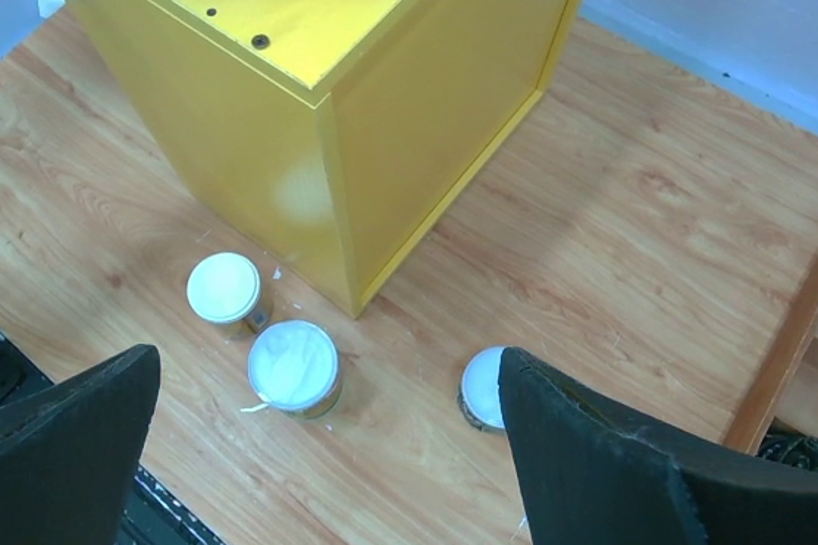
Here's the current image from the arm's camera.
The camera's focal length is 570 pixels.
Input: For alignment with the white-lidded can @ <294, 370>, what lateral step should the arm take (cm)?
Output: 4.1 cm to the left
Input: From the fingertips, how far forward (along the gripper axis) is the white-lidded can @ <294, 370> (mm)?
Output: Approximately 172 mm
